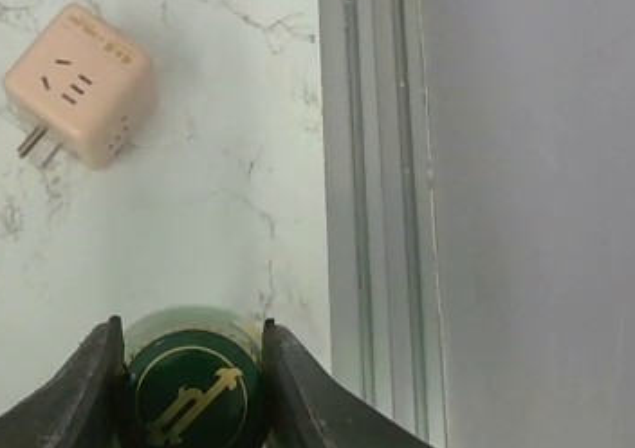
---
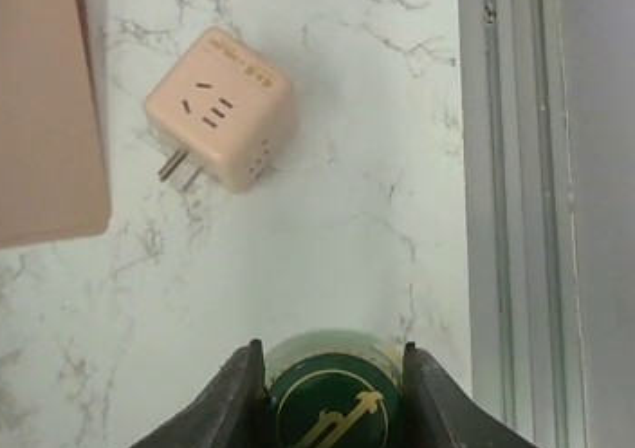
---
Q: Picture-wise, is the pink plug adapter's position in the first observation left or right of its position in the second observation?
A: Left.
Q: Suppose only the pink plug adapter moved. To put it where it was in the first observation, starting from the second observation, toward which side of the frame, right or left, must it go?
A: Left.
